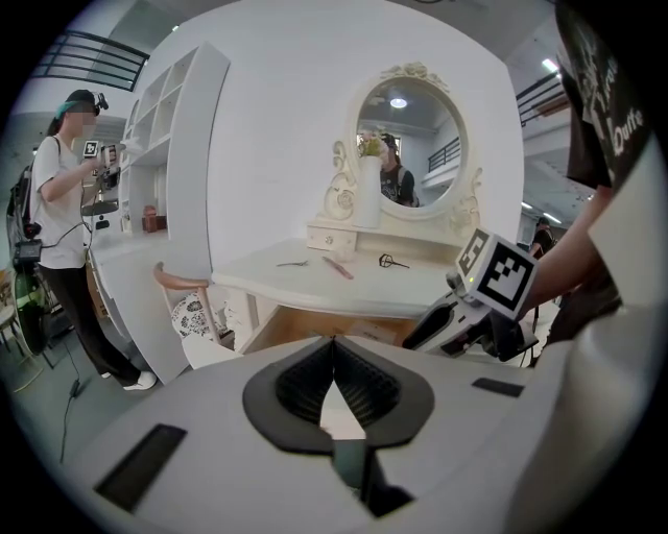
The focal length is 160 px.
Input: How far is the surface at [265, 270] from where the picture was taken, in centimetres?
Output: 32.9
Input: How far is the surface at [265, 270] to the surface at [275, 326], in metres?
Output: 0.123
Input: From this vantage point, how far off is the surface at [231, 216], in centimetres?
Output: 72.6
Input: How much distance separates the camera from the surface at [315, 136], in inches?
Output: 21.3
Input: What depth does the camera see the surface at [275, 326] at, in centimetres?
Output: 27.7
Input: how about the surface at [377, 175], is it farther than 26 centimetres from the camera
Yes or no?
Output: Yes.
